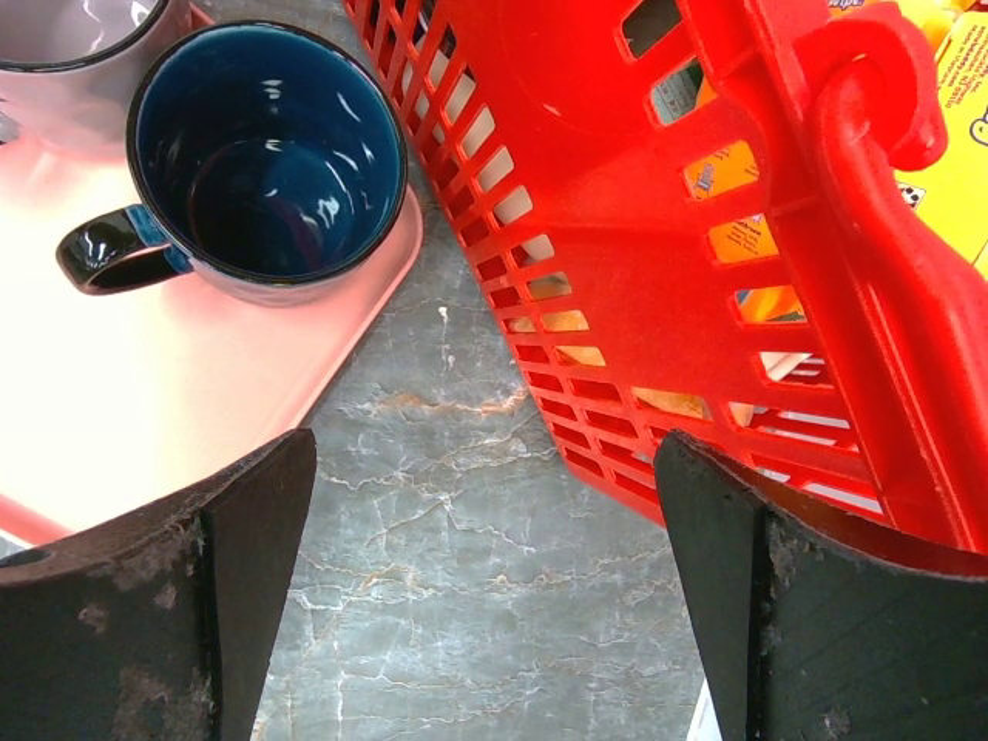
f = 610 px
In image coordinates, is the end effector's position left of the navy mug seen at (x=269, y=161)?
no

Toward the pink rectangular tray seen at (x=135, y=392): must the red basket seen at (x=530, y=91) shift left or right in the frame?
left

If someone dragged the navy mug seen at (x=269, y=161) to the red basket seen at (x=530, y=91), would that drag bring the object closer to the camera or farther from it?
closer

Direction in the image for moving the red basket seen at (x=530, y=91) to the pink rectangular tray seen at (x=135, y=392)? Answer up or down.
down

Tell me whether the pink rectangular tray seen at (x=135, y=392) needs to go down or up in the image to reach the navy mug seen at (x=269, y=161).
up

